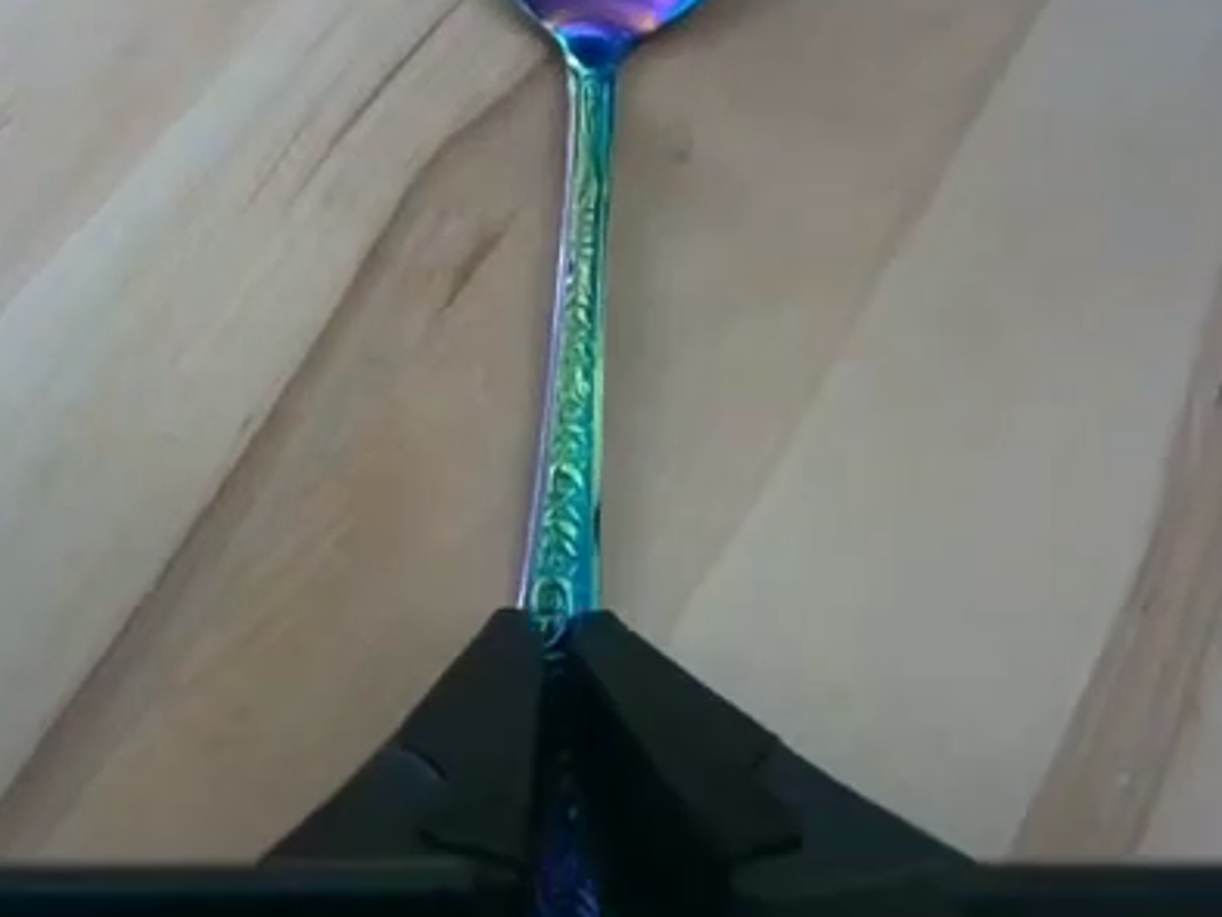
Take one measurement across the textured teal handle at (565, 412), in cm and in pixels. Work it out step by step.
Actual span ~ 5.9 cm
Edges: (558, 638), (577, 61)
Apparent span = sqrt((577 - 558)**2 + (638 - 61)**2) = 577 px
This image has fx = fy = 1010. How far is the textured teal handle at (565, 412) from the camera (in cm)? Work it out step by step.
Distance = focal length * actual span / apparent span = 1010 * 5.9 / 577 = 10.3 cm
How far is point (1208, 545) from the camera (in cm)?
10.1
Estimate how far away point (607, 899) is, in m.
0.083
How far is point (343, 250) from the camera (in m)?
0.103
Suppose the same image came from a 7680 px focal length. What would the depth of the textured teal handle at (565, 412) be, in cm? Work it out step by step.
Distance = focal length * actual span / apparent span = 7680 * 5.9 / 577 = 78.5 cm
